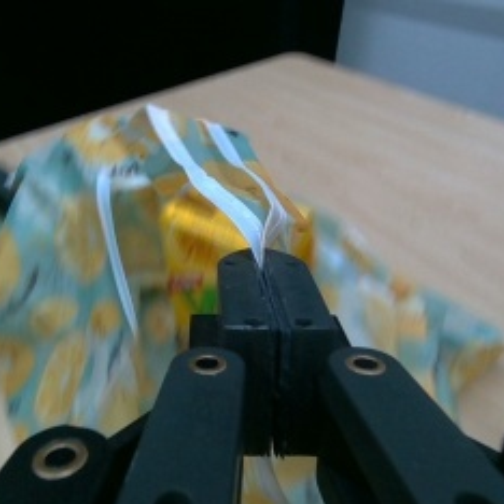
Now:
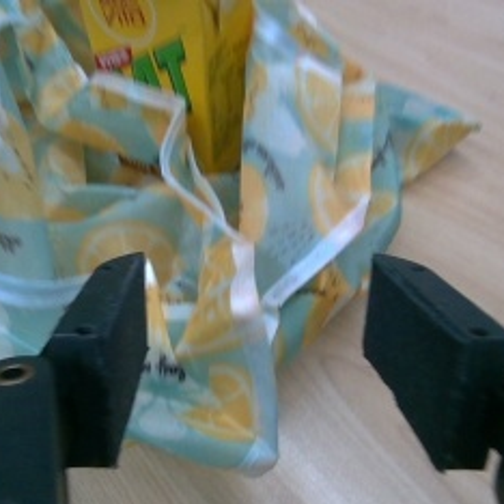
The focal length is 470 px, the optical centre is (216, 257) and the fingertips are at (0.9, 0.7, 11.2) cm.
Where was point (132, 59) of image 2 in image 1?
[204, 284]
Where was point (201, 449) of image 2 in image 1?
out of view
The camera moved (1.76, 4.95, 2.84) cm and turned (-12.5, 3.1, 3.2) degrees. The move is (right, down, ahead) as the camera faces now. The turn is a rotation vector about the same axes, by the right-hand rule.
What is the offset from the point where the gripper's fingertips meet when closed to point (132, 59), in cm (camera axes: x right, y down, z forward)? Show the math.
In image 1: (204, 284)
Lens distortion: small
Without the rotation = (204, 284) rotated by (12.5, -3.1, -3.2) degrees = (177, 182)
Parallax in y = 182 − 59 = 123 px
Pixels from centre = 182 − 257 = -75 px
Depth = (focal length × move down − pixels from centre × move ahead) / parallax = (470 × 4.95 − (-75) × 2.84) / 123 = (2326.5 − (-213)) / 123 = 2539.5 / 123 = 20.6 cm
Right of the camera = (x − centre x) × depth / focal length = (132 − 216) × 20.6 / 470 = -3.7 cm
Down from the camera = (y − centre y) × depth / focal length = (59 − 257) × 20.6 / 470 = -8.7 cm
From the fingertips = (right, down, depth) − fingertips = (-3.7, -8.7, 20.6) − (0.9, 0.7, 11.2) = (-4.6, -9.4, 9.4) cm
Between the fingers? no
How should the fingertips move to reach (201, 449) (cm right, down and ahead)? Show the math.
In image 1: out of view, so can't triangulate
Estimated depth ≈ 14.5 cm
Right of the camera = (x − centre x) × depth / focal length = (201 − 216) × 14.5 / 470 = -0.5 cm
Down from the camera = (y − centre y) × depth / focal length = (449 − 257) × 14.5 / 470 = 5.9 cm
From the fingertips = (right, down, depth) − fingertips = (-0.5, 5.9, 14.5) − (0.9, 0.7, 11.2) = (-1.4, 5.2, 3.3) cm
Between the fingers? no
